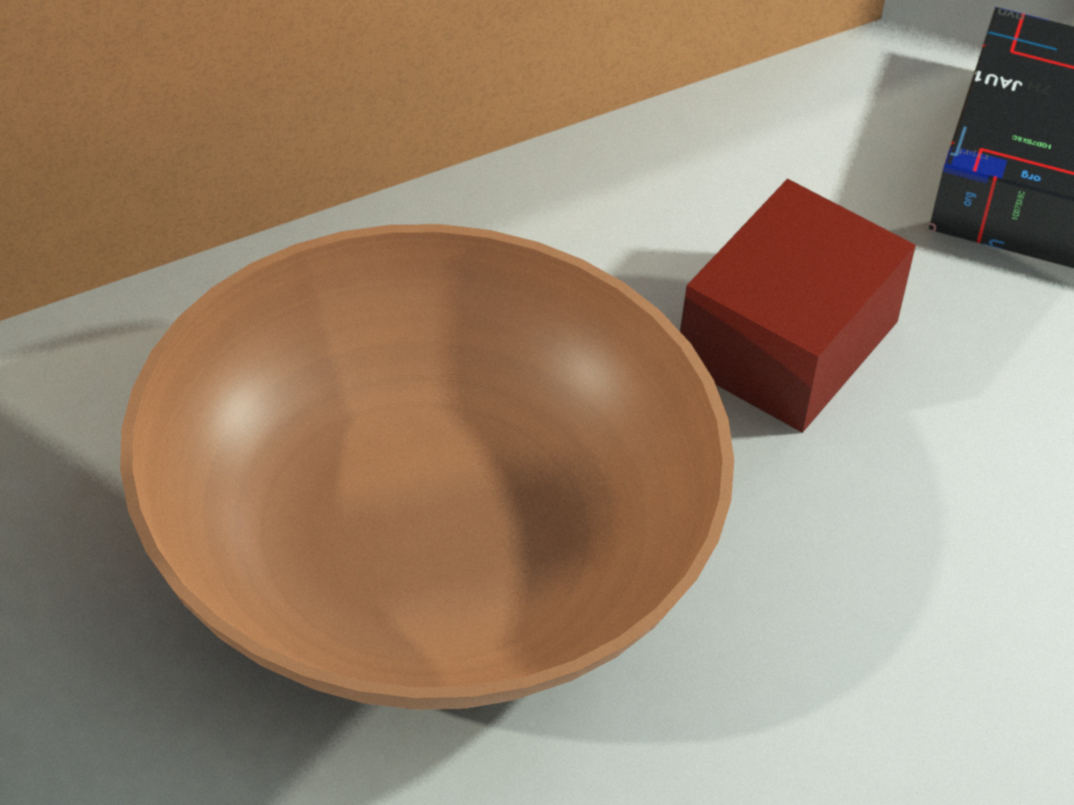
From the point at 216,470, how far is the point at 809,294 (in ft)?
0.541

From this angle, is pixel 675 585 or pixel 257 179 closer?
pixel 675 585

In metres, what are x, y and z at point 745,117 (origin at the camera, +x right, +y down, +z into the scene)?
(0.062, -0.085, 0.839)

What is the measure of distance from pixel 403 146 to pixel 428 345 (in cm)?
7.5

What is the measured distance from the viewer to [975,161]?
79.4cm

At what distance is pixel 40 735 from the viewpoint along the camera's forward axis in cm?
68.2

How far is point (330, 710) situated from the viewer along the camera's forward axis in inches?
27.24

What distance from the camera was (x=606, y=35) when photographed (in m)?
0.811

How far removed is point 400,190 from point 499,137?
0.112 feet

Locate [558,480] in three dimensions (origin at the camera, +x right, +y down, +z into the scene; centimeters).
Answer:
(0.6, 2.1, 73.8)

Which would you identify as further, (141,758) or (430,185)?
(430,185)

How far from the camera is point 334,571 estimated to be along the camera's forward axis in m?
0.715

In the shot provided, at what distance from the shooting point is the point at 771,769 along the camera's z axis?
68.8cm

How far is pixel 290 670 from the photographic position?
652 millimetres

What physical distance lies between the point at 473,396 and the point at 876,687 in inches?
5.29

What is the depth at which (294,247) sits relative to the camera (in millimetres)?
740
